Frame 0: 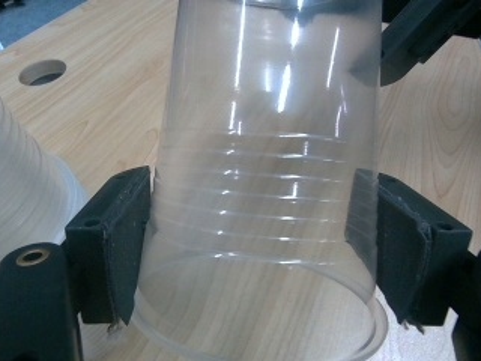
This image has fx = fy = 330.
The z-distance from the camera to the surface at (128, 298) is 0.080 meters.
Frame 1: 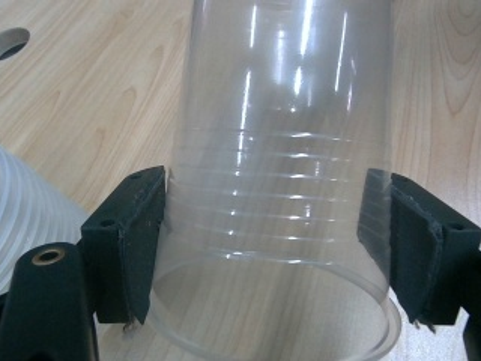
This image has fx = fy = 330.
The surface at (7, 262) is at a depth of 0.101 meters.
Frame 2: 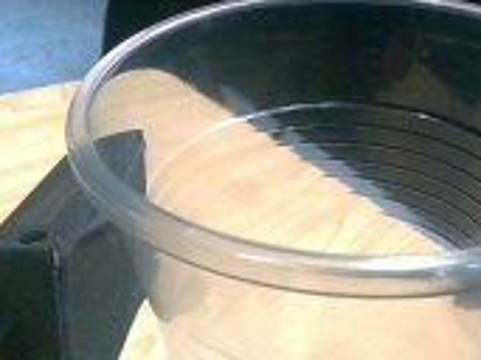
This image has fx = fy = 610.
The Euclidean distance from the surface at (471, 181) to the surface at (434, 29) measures 0.030 meters.
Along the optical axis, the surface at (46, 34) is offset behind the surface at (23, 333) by 1.976 meters.
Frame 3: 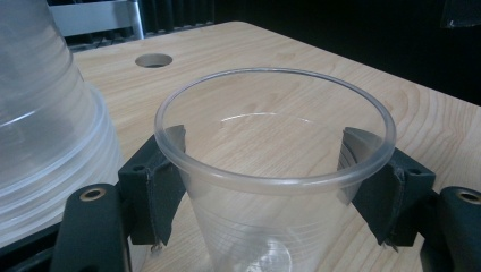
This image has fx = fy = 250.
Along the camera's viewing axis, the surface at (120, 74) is 0.304 meters out.
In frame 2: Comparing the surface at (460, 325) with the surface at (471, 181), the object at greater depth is the surface at (471, 181).
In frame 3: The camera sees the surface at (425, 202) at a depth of 0.069 meters.
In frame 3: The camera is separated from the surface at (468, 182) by 0.201 meters.
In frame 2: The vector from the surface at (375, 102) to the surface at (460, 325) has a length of 0.072 meters.
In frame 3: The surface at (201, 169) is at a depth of 0.061 meters.
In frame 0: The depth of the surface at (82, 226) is 0.068 meters.
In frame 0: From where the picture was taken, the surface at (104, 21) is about 0.412 meters away.
